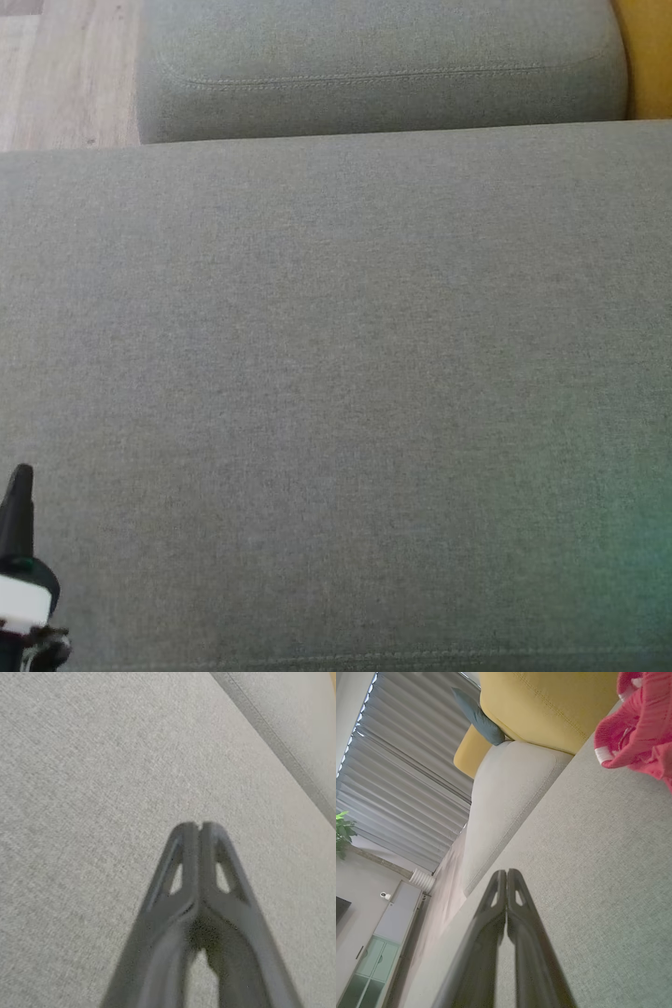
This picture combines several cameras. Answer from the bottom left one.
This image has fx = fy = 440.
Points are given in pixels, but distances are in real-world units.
point-to-point distance the spot at pixel (222, 767)–the spot at pixel (248, 937) - 28 centimeters
viewer distance to the spot at pixel (292, 869) - 36 centimeters
estimated 3D distance, the spot at pixel (292, 869) to the spot at pixel (219, 929) - 30 centimeters
distance camera to the spot at pixel (316, 786) - 71 centimeters
the spot at pixel (251, 832) depth (from camera) - 33 centimeters
the spot at pixel (222, 767) camera range - 34 centimeters
